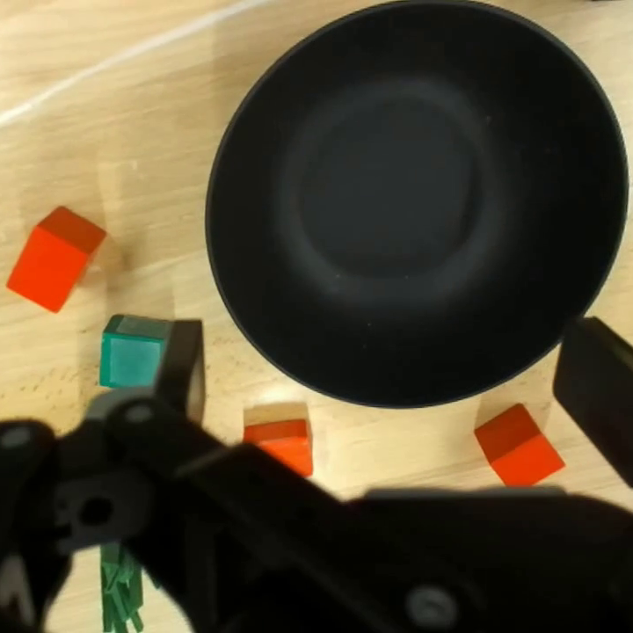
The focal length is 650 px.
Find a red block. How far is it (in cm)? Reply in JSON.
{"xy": [67, 238], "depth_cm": 29.8}
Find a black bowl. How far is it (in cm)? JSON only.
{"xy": [418, 199], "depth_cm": 31.8}
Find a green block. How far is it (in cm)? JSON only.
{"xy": [133, 341], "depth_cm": 32.7}
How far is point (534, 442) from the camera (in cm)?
34.6
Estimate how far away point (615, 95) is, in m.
0.304
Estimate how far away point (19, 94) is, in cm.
30.4
